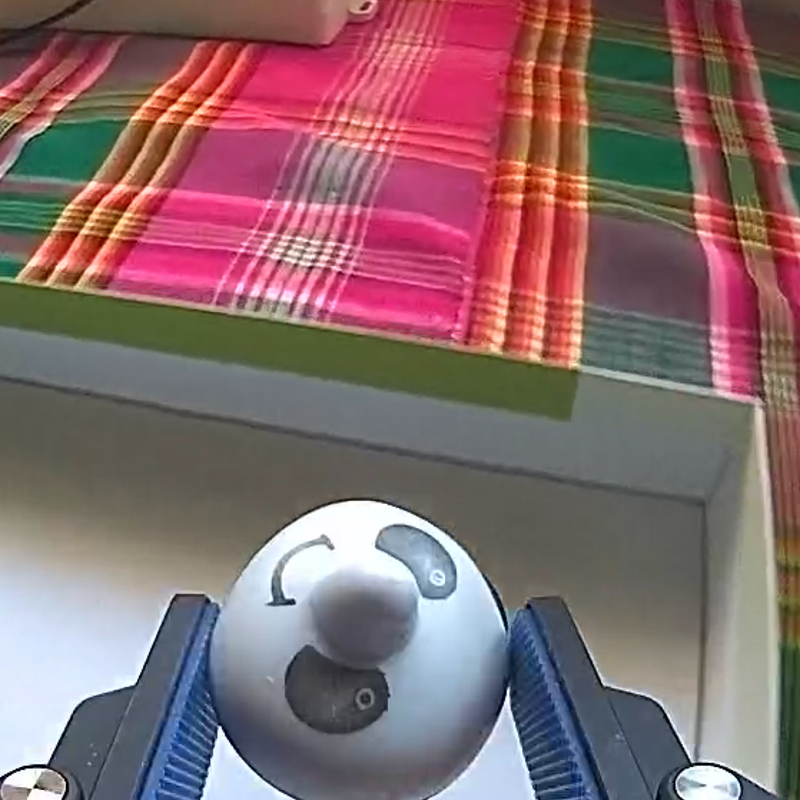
Q: Could you tell me whether the white ball at (361, 637) would fit into a gap 4 inches wide?
A: Yes
Q: Compute the depth of the white ball at (361, 637) in camera coordinates.
A: Its depth is about 4 inches.
